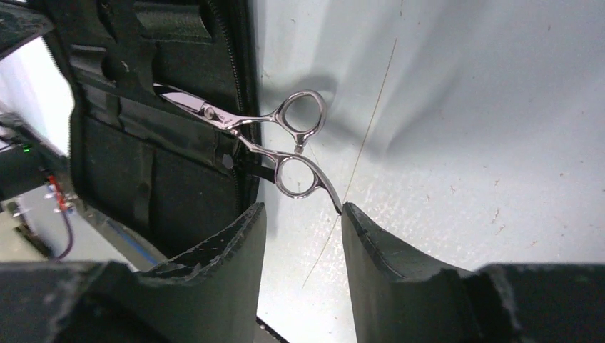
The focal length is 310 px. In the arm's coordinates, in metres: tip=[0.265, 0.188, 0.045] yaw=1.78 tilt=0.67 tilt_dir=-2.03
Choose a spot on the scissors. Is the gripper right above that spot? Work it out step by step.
Scissors: pixel (225, 121)
Spot straight below the gripper: (336, 179)
Error right in the image ≈ -0.067 m
Error up in the image ≈ 0.027 m
Image right, in the arm's axes = (cos(yaw), sin(yaw)) = (cos(1.78), sin(1.78)) = (-0.208, 0.978)
Image up, in the arm's axes = (-sin(yaw), cos(yaw)) = (-0.978, -0.208)
Move = error right × image right + error up × image up = -0.067 × (-0.208, 0.978) + 0.027 × (-0.978, -0.208) = (-0.012, -0.071) m
Target = tip + move = (0.265, 0.188) + (-0.012, -0.071) = (0.253, 0.117) m
Distance to move = √((-0.012)² + (-0.071)²) = 0.072 m
Lined up (within 0.02 m)? 0.072 ≥ 0.02, so no
